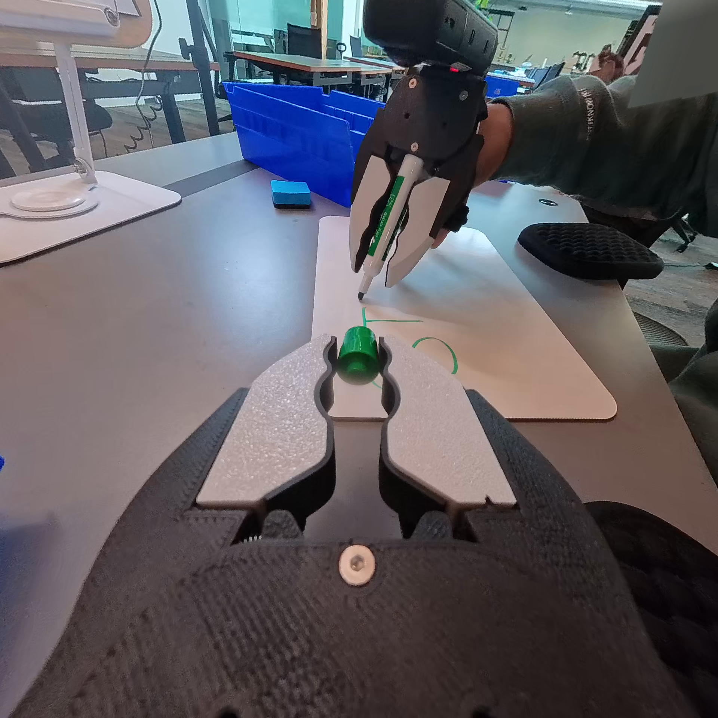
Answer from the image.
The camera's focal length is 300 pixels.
What's the distance from my viewpoint to the surface at (x=227, y=367)? Roughly is fine. Tell me briefly. -> About 21 centimeters from the camera.
For this image, determine the depth of the surface at (x=101, y=79). Roughly is fine. Tell me briefly. -> The surface at (x=101, y=79) sits about 153 centimeters away.
Need depth of the surface at (x=659, y=622) from the camera. Roughly is fine. Tell me briefly. -> The depth is 12 centimeters.
How far away does the surface at (x=246, y=215) sit from the point where this was shot? Roughly is fine. Tell me briefly. -> It's roughly 39 centimeters from the lens.
Find the distance between the surface at (x=144, y=354) and the camera. Roughly is fine. Tell me briefly. -> Close to 21 centimeters.
In this photo, does the surface at (x=214, y=63) lie less than 100 centimeters from the point the shot was taken from? Return a boolean. -> False
Distance of the surface at (x=604, y=453) from the lens? Roughly is fine. Tell me briefly. -> 20 centimeters from the camera.
How far from the surface at (x=227, y=367) is the surface at (x=144, y=354)? Roughly is fine. Tell me briefly. -> approx 6 centimeters
